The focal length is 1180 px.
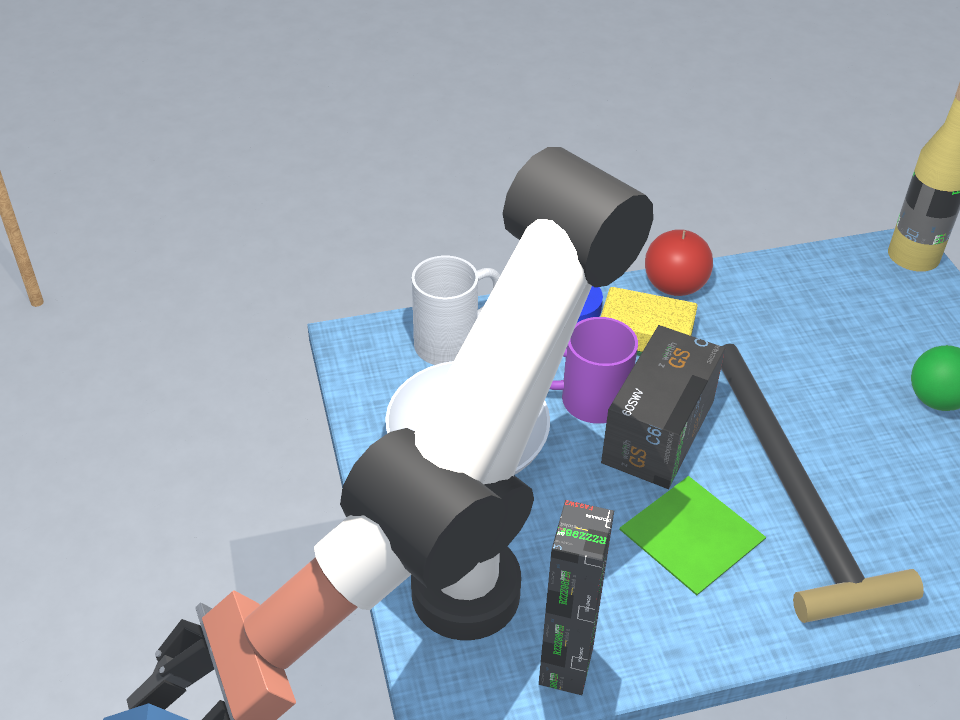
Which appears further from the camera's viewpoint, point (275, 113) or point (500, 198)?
point (275, 113)

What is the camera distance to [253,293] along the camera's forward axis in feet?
8.837

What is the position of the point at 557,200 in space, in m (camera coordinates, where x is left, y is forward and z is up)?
(-0.053, 0.813, 0.110)

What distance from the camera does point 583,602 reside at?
0.886 metres

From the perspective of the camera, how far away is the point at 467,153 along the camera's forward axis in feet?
10.145

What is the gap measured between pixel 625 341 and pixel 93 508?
1419 mm

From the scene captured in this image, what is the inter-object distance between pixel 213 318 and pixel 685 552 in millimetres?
1759

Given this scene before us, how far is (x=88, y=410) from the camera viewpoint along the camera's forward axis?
2.432m

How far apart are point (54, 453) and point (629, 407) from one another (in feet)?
5.235

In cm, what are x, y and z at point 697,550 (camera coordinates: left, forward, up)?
(-19.9, 108.2, -17.4)

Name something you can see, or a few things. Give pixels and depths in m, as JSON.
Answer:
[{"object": "ball", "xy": [938, 378], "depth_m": 1.172}, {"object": "box", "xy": [662, 406], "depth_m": 1.104}]

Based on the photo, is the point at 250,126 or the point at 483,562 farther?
the point at 250,126

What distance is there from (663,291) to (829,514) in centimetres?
33.4

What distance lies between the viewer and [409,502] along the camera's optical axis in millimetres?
734

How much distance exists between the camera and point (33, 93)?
3.263 m

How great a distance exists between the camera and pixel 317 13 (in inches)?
141.60

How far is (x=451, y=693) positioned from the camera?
97.9 cm
